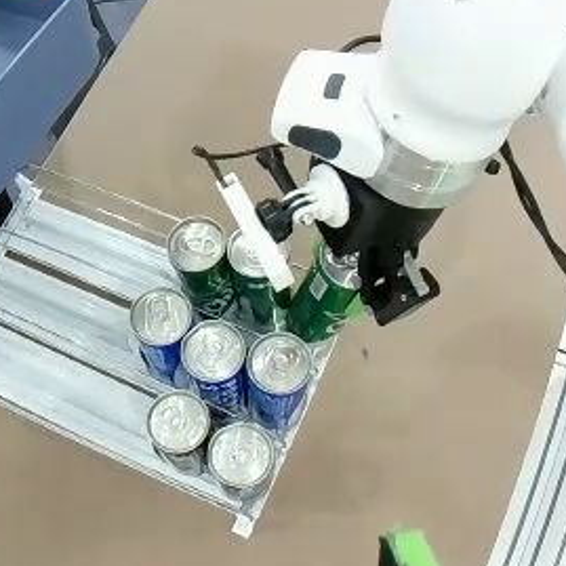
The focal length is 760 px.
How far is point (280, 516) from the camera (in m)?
0.69
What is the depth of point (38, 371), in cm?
75.2
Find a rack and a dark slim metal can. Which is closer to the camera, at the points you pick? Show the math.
Rack: at (36, 339), depth ≈ 76.5 cm
Dark slim metal can: at (280, 356), depth ≈ 58.9 cm
Depths: 58.9 < 76.5
Answer: dark slim metal can
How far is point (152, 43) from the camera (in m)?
0.89
